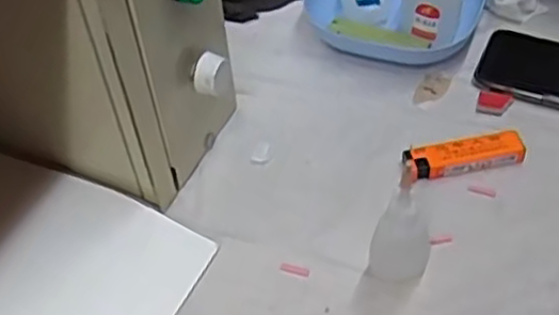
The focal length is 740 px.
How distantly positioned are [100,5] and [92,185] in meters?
0.143

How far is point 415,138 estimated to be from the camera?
51.5cm

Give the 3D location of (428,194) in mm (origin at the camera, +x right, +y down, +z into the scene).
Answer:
(97, 24, 481)

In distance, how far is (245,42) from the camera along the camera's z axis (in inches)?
23.52

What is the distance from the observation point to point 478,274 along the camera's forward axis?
43.8 cm

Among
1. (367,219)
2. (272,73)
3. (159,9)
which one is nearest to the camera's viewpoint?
(159,9)

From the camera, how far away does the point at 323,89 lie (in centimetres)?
56.1

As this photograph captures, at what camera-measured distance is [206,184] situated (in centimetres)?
50.2

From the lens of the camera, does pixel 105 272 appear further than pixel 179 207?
No

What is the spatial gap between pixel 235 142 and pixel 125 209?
3.80 inches

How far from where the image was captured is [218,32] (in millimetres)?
492

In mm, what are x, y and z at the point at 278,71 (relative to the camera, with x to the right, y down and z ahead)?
(0, -67, 578)

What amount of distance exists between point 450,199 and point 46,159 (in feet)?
0.867

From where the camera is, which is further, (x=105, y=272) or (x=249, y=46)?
(x=249, y=46)

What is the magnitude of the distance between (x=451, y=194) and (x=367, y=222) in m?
0.061

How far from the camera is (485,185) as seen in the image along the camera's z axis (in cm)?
48.4

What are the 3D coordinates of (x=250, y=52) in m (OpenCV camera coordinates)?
(-0.023, -0.082, 0.589)

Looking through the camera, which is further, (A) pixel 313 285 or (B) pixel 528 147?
(B) pixel 528 147

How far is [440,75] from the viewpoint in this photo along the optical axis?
0.559m

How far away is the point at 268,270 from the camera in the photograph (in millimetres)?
456

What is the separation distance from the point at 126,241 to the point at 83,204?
0.039 meters

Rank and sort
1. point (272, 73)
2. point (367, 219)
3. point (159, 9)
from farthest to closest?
point (272, 73) > point (367, 219) > point (159, 9)

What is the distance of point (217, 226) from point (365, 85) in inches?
6.51
